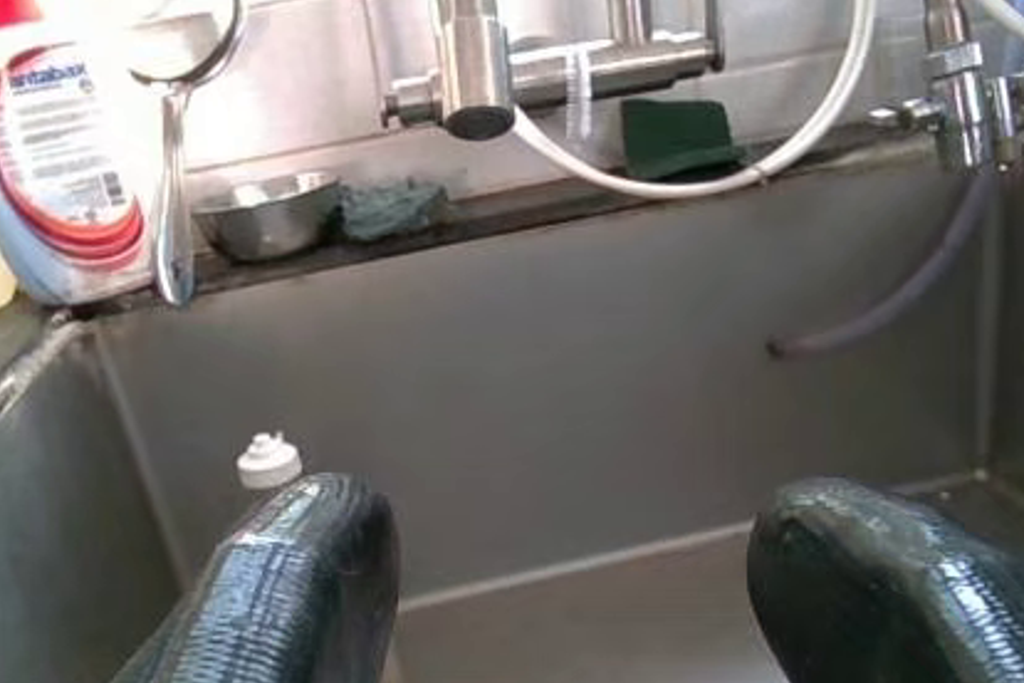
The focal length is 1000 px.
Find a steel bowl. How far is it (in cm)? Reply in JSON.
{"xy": [270, 219], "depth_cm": 51.4}
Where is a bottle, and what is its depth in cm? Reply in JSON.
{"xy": [33, 117], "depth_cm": 47.7}
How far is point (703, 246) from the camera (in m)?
0.553
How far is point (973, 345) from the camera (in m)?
0.597
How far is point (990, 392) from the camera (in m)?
0.603
